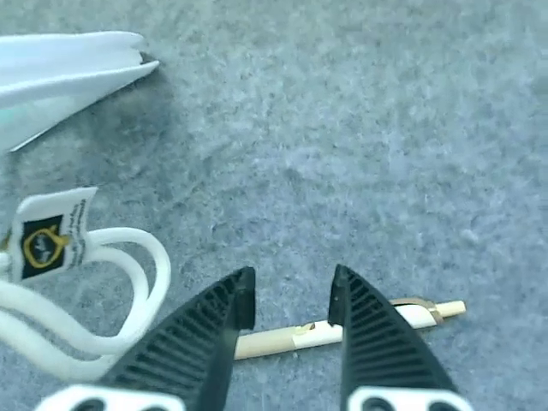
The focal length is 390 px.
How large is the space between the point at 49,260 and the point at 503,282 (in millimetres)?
174

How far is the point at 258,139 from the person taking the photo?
204 mm

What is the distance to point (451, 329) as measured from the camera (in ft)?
0.56

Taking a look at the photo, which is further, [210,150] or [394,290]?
[210,150]

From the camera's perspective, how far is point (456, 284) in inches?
6.77

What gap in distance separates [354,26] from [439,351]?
161 mm

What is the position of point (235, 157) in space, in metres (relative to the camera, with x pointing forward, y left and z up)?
(0.207, 0.026, 0.026)

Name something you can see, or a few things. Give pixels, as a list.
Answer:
- cream pen (411, 316)

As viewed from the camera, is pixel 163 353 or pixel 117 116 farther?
pixel 117 116

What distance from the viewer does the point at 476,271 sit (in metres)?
0.17

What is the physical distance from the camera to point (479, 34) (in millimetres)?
178

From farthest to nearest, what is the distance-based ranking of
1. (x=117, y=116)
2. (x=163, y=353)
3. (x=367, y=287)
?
1. (x=117, y=116)
2. (x=367, y=287)
3. (x=163, y=353)

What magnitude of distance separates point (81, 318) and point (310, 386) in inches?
5.45

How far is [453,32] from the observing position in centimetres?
18.1

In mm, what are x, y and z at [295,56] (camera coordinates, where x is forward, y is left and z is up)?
(202, -6, 79)

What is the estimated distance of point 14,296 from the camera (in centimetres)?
10.1

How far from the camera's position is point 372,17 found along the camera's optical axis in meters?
0.19

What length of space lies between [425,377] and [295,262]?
113 millimetres
